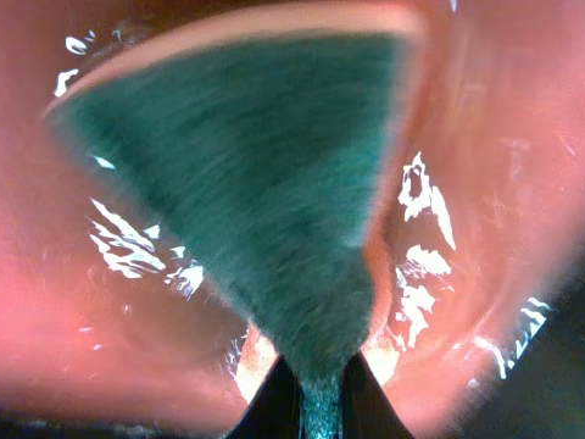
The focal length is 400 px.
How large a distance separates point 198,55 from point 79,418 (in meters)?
0.135

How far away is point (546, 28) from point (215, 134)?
0.224ft

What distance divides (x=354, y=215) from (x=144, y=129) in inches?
2.04

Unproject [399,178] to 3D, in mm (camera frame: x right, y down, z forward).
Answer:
(26, -10, 94)

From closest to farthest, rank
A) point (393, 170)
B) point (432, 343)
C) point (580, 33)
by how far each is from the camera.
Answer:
1. point (580, 33)
2. point (393, 170)
3. point (432, 343)

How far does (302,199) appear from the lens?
96mm

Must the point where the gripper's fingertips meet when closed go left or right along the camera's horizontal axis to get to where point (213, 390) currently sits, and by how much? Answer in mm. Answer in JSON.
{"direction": "left", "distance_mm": 32}

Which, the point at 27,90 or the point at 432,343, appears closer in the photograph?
the point at 27,90

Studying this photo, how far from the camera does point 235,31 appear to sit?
7.7 centimetres

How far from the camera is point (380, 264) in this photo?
0.105 metres

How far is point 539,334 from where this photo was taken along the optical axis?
11.1 cm

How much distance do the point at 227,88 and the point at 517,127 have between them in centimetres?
6.3

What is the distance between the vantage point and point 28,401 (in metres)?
0.140

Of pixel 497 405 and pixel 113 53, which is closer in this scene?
pixel 113 53

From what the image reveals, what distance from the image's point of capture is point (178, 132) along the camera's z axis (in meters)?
0.087

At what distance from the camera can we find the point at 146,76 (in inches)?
3.20

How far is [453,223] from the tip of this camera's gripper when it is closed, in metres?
0.048

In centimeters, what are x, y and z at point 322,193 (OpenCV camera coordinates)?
(0.7, -0.6, 9.5)

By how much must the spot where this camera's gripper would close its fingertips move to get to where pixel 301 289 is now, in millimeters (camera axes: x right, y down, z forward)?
(-3, -16, 5)

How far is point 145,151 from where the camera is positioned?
9.0 centimetres

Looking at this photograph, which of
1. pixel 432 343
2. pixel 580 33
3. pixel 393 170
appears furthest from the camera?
pixel 432 343

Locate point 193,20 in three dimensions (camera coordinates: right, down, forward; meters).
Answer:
(-0.019, -0.037, 0.075)

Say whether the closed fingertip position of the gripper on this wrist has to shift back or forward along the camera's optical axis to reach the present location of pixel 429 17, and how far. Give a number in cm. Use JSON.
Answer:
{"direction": "back", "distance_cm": 2.2}

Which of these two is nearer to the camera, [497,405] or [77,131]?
[77,131]

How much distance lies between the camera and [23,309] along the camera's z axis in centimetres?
11.5
